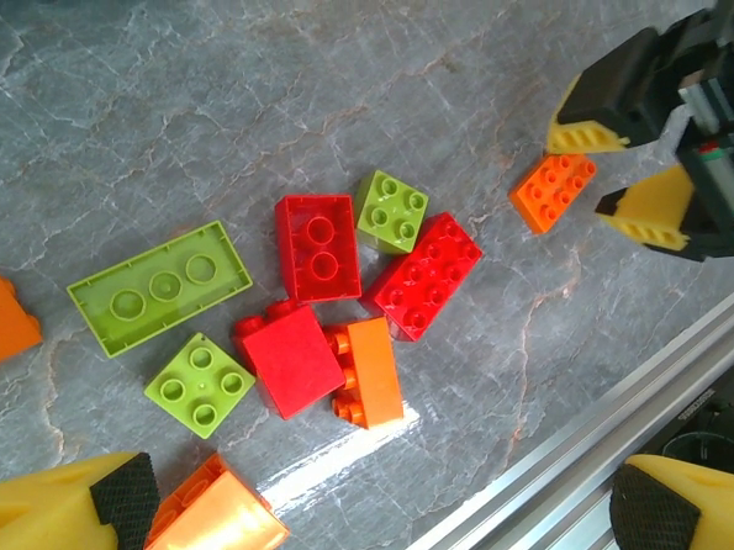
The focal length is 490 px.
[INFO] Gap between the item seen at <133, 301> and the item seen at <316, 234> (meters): 0.013 m
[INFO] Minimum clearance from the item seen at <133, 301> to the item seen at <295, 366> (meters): 0.012 m
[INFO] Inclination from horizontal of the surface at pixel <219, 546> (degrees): 1 deg
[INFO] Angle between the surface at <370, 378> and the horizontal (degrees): 0 deg
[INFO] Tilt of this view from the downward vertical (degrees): 25 deg
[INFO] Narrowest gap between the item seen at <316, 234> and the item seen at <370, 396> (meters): 0.011 m
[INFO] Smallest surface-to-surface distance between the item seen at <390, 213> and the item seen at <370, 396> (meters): 0.036 m
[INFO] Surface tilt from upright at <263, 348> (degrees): 89 deg
